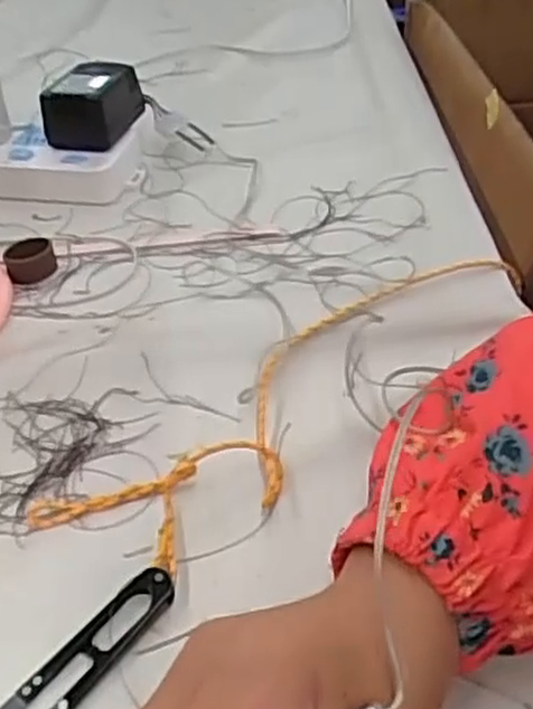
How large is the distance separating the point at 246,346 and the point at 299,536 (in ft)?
0.403

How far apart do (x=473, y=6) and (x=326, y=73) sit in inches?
5.77

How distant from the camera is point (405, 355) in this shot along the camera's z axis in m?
0.443

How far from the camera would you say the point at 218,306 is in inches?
18.61

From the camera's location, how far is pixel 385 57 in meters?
0.716

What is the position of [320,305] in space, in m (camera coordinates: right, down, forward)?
(0.031, -0.028, 0.456)

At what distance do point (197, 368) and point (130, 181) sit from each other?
0.672 feet

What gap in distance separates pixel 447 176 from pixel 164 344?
0.808 feet

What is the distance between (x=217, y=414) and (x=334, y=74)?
40.9cm

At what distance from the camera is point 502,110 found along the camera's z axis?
22.75 inches

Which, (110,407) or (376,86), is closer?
(110,407)

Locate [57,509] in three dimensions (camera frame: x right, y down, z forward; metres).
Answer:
(-0.096, 0.071, 0.381)

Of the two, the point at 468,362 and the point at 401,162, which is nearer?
the point at 468,362

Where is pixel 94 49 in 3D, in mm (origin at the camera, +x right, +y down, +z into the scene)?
(-174, -308, 794)

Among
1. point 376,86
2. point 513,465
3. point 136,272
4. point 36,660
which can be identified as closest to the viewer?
point 513,465

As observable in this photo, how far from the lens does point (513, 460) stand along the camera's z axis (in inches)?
11.61

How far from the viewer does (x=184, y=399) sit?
1.401 feet

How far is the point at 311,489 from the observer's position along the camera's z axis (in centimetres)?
37.7

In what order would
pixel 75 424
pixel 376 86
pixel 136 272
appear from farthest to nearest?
1. pixel 376 86
2. pixel 136 272
3. pixel 75 424

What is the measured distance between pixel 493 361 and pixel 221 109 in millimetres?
410

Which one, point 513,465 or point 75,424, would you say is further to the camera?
point 75,424

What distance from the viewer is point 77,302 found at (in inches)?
19.00

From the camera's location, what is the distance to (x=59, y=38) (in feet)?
2.740
